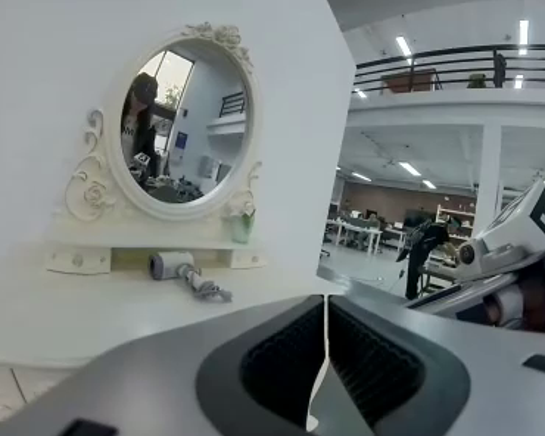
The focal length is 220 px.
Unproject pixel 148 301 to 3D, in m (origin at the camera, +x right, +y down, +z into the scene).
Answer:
(-0.292, 0.194, 0.505)

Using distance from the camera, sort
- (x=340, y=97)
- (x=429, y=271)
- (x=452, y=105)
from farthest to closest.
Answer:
(x=429, y=271), (x=452, y=105), (x=340, y=97)

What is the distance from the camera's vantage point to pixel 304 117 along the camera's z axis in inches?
39.50

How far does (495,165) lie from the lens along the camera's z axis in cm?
157.0

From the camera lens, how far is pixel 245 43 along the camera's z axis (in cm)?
70.0

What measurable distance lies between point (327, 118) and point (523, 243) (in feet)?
3.935

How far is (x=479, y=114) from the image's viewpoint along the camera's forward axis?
166.1 cm

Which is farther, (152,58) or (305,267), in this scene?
(305,267)

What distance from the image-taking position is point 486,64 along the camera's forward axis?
172.0 cm

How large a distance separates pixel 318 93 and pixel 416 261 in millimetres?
2891

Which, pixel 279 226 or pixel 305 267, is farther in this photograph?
pixel 305 267

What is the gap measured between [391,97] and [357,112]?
23.12 inches

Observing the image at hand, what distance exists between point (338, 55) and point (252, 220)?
3.568ft

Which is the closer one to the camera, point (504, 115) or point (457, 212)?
point (504, 115)

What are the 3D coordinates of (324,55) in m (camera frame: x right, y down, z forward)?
(0.244, -0.887, 0.994)

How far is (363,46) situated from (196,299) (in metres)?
5.690

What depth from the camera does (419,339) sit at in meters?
0.056

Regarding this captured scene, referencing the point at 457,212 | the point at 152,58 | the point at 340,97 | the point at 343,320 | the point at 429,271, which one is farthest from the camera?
the point at 457,212

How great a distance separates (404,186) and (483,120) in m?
3.417

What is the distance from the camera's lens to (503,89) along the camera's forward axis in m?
1.376

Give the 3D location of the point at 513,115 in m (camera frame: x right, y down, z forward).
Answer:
(2.585, -1.074, 1.350)

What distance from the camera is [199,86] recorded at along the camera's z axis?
70.5 cm

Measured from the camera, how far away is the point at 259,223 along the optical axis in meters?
0.973
